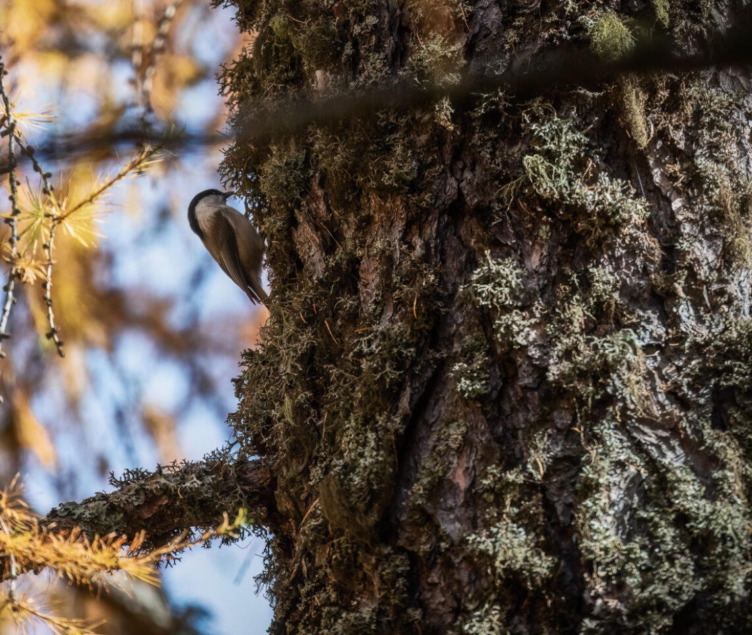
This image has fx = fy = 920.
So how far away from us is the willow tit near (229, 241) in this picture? It's about 80.4 centimetres away.
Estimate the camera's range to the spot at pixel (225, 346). Maybe 95.0 centimetres.
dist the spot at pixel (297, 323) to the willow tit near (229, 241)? I'd say 27.5 centimetres.
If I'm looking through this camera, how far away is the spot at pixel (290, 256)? Around 57.0 centimetres.
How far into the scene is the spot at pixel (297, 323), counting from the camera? Around 55.1 centimetres.
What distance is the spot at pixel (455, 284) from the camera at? It's about 50.8 centimetres away.
